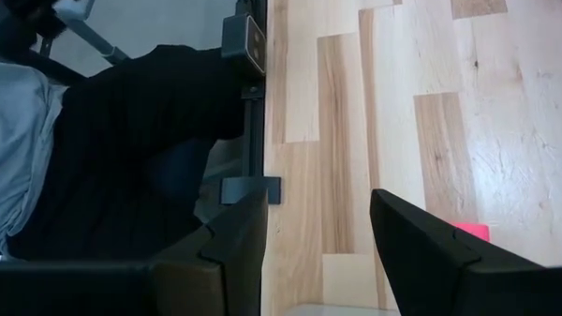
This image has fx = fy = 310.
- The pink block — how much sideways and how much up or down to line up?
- 11.9 centimetres to the right, 7.0 centimetres down
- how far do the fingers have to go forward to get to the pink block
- 8.4 centimetres
